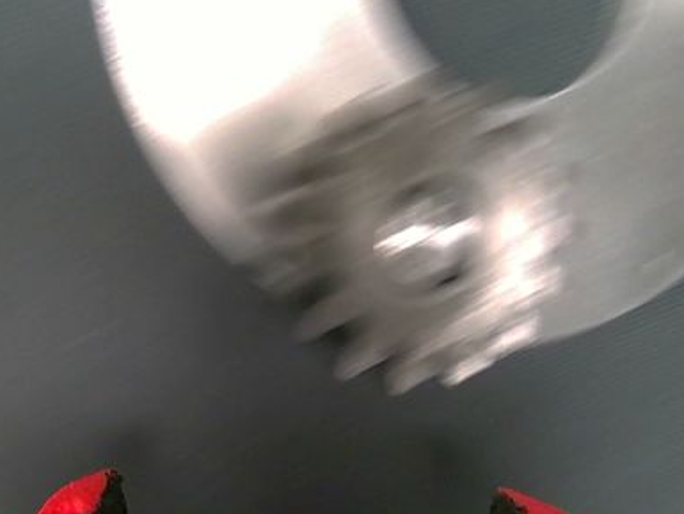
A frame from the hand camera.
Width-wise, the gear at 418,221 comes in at 4.9 centimetres.
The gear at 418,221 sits 11.6 centimetres from the camera.
